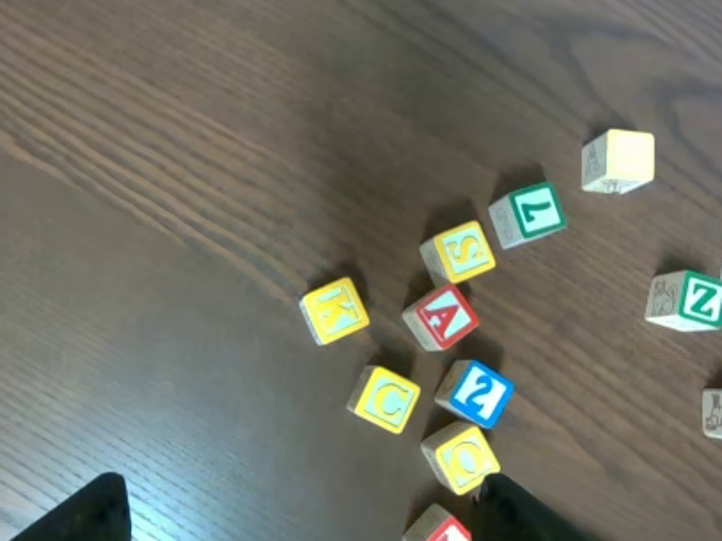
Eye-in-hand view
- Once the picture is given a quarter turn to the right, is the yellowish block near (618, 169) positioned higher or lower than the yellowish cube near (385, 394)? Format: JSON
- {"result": "lower"}
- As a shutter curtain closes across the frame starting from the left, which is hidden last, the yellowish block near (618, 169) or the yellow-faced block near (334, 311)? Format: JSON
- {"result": "the yellowish block"}
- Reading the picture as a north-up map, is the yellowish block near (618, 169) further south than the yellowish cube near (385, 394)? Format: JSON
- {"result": "no"}
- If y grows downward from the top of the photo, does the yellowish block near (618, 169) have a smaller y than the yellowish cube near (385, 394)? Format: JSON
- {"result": "yes"}
